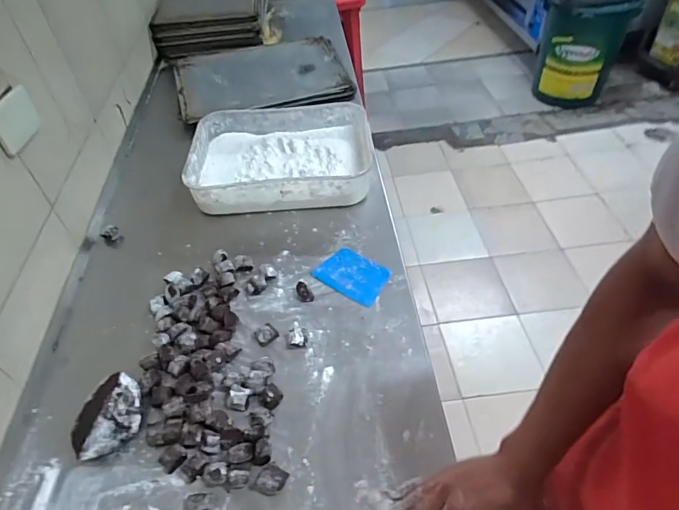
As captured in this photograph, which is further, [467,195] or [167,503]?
[467,195]

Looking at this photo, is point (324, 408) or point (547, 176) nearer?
point (324, 408)

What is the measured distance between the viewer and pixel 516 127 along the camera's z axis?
251.6cm

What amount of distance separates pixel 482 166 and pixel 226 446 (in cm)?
202.0

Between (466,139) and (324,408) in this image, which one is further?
(466,139)

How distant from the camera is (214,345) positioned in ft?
2.33

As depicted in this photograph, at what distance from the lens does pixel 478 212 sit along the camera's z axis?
208.6cm

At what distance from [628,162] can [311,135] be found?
1.83m

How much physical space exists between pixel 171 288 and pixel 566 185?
1965 mm

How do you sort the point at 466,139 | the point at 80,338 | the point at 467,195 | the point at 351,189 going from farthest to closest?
the point at 466,139 → the point at 467,195 → the point at 351,189 → the point at 80,338

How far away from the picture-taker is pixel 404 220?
208.2 cm

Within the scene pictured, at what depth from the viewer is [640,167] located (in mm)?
2183

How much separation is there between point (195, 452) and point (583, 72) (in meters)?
2.66

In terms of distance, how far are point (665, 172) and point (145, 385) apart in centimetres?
66.9

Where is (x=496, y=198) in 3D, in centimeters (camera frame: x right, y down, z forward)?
(72.3, -25.9, 214.2)

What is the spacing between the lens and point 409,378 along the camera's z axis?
2.244 feet

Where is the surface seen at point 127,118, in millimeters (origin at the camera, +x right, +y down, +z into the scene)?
(-554, -356, 1172)

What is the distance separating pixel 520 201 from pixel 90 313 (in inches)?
73.96

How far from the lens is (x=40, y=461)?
616mm

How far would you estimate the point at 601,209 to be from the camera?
2.05m

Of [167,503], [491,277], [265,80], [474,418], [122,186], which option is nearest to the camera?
[167,503]

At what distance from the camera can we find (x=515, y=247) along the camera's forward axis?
1949 mm

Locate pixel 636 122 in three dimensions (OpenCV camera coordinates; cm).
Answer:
(152.4, -68.2, 241.8)
